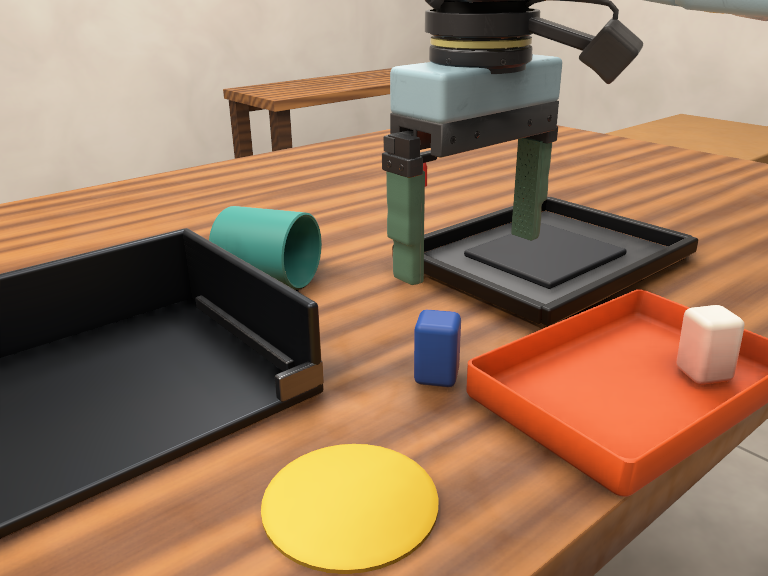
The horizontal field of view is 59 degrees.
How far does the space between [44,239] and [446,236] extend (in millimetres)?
502

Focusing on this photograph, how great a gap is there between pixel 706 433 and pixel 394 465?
21.3 centimetres

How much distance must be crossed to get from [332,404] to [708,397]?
11.29 inches

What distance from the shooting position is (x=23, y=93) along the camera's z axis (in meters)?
2.800

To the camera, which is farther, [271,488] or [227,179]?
[227,179]

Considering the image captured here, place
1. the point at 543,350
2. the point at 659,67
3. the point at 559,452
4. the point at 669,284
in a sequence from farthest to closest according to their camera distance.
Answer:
the point at 659,67 → the point at 669,284 → the point at 543,350 → the point at 559,452

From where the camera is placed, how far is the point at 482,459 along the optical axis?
0.462 m

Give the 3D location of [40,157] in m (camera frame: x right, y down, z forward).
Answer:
(-1.473, -0.560, 2.919)

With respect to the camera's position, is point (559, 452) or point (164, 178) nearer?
point (559, 452)

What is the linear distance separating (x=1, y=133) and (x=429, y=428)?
9.513 feet

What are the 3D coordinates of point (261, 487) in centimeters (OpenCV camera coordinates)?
(-7.9, 12.9, 43.9)

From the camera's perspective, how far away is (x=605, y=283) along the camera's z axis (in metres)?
0.657

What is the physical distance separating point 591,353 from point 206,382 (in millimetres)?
320

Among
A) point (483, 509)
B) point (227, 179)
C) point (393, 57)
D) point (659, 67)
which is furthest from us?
point (393, 57)

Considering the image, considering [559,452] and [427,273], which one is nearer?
[559,452]

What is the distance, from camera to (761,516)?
4.745 ft

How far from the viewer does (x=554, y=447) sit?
0.461 metres

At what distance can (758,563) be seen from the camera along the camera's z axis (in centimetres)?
133.3

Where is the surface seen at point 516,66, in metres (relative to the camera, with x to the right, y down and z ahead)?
(0.079, -0.133, 0.408)

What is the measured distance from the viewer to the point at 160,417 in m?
0.493

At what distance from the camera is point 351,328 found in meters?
0.633

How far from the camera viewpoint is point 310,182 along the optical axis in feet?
3.508

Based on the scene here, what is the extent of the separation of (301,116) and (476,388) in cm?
338.2
